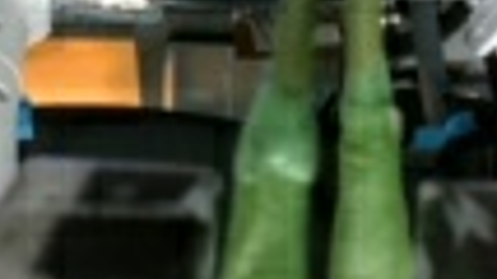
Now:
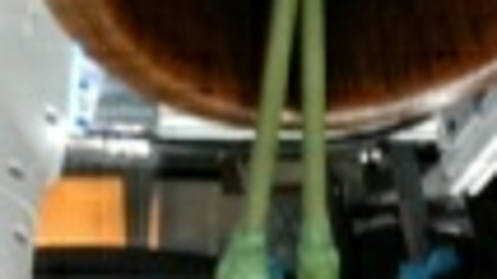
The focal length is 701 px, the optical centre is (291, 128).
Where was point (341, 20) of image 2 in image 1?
out of view
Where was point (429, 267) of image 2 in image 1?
[447, 130]
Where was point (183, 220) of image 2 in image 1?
[197, 83]
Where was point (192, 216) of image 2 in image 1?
[207, 78]
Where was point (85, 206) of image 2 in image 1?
[99, 67]
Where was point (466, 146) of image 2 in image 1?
out of view
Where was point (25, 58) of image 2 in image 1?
out of view
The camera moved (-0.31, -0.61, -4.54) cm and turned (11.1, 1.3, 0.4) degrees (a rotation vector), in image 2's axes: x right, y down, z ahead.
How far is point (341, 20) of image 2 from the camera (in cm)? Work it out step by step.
Same point in image 1: out of view, so can't triangulate
Depth ≈ 15.0 cm
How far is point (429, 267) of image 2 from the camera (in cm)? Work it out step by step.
Same point in image 1: (447, 130)
Lens distortion: small
Corrected for the turn = (447, 130) rotated by (-11.1, -1.3, -0.4) degrees = (434, 266)
Shift in x = 434 - 429 = 5 px, too small to triangulate
Depth ≈ 124.6 cm
